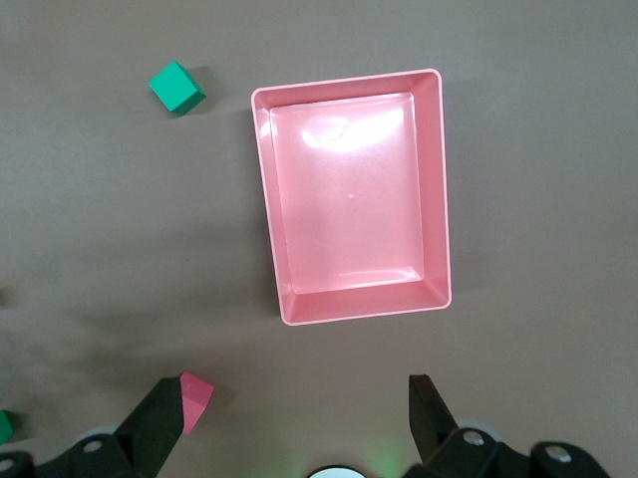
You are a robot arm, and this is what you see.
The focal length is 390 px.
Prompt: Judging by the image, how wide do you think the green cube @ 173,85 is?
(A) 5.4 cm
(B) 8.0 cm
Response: (A)

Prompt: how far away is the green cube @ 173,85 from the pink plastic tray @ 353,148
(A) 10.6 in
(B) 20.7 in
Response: (A)

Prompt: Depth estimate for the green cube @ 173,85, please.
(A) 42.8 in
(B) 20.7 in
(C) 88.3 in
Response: (B)

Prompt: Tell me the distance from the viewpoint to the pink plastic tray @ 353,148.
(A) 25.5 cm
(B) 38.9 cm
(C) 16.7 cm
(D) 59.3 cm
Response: (D)

